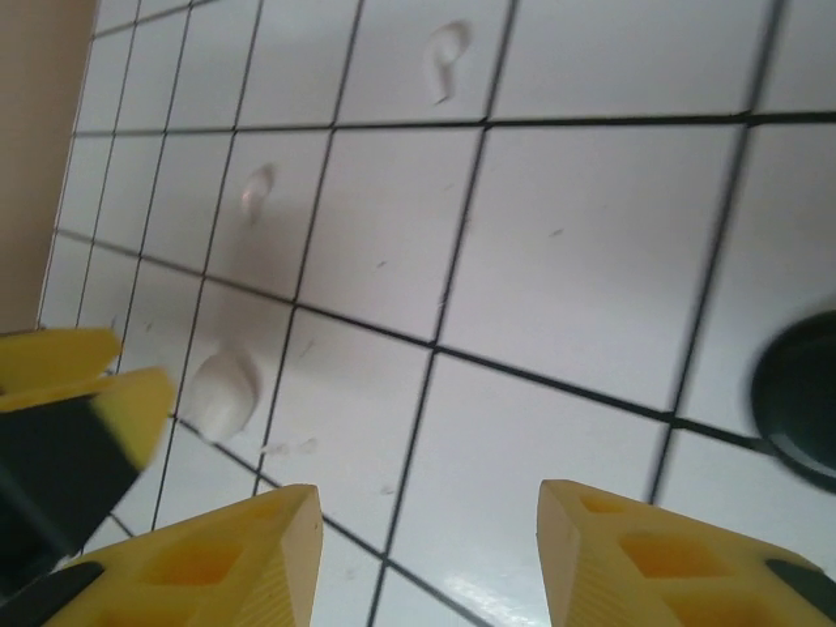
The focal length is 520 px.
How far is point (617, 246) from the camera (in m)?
0.18
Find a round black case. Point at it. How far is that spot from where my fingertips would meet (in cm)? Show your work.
Where the fingertips would meet: pixel (429, 509), depth ≈ 9.3 cm
Round black case: pixel (800, 399), depth ≈ 13.6 cm
Forward = object depth − fingertip depth = 13.6 − 9.3 = 4.3 cm
Right of the fingertips ≈ 10.0 cm
Down from the fingertips ≈ -1.3 cm
Distance = √(forward² + right² + down²) = √(4.3² + 10.0² + (-1.3)²) = 11.0 cm
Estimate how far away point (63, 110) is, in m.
0.56
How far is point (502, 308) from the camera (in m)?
0.21
